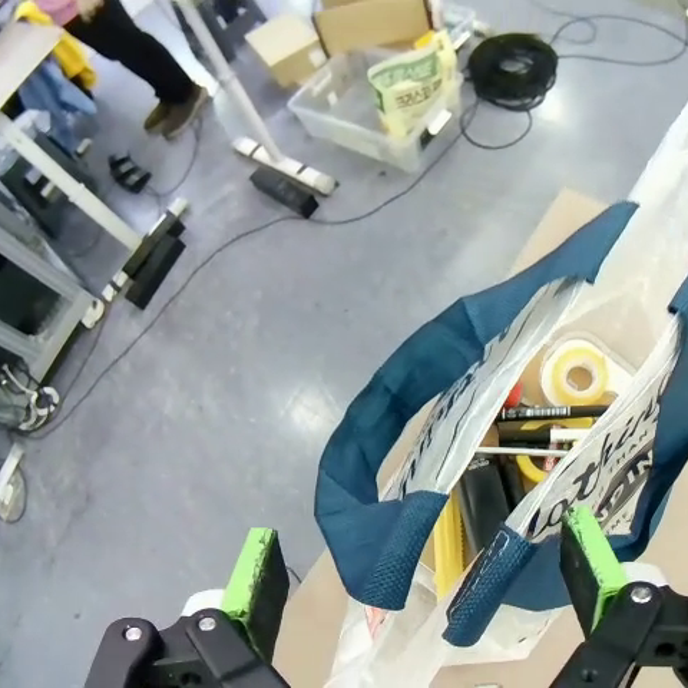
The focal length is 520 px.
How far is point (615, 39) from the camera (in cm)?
156.6
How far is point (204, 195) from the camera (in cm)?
165.9
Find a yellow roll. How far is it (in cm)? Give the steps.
Location: (574, 371)
Edge pixels: (541, 372), (607, 372)
Size in pixels = 607 - 541 = 66 px
Real size ≈ 5.3 cm
Depth = focal length × real size / size in pixels = 520 × 5.3 / 66 = 41.8 cm
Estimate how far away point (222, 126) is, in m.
1.771
